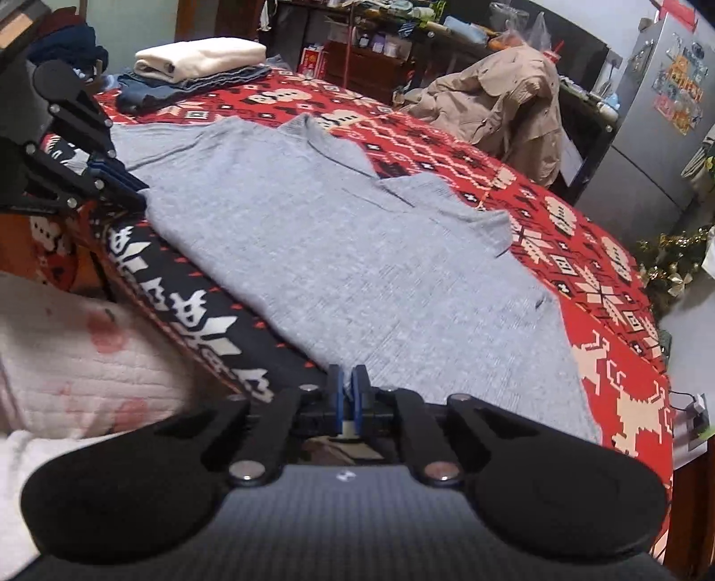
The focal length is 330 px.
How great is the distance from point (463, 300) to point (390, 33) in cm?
192.8

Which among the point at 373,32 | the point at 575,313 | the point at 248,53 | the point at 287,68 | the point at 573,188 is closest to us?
the point at 575,313

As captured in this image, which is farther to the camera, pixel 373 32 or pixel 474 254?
pixel 373 32

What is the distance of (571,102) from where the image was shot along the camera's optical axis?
103.1cm

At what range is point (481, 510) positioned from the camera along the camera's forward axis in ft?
0.14

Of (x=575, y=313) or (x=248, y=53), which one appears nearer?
(x=575, y=313)

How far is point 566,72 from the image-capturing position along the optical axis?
124.9 cm

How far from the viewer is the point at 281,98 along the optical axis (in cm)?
48.2

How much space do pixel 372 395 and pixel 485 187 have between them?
0.41m

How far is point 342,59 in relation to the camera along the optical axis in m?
1.62

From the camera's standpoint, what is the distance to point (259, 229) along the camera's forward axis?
23.6 centimetres

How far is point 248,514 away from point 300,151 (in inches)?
13.59

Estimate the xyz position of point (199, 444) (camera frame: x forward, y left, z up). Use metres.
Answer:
(0.060, 0.031, -0.032)

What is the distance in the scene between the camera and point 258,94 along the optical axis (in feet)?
1.57

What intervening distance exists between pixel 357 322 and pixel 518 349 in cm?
11.8

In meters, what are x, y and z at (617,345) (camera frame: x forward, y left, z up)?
(0.260, -0.290, -0.056)

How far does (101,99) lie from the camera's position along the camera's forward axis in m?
0.38

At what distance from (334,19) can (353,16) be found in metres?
0.16

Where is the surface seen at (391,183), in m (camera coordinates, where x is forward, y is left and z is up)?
(0.324, -0.048, 0.111)

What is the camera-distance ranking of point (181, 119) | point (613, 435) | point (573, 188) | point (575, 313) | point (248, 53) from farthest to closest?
point (573, 188) > point (248, 53) > point (181, 119) > point (575, 313) > point (613, 435)

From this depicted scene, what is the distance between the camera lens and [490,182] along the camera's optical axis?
1.446 ft

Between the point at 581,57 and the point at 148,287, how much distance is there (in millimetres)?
2213

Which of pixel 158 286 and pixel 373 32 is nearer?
pixel 158 286
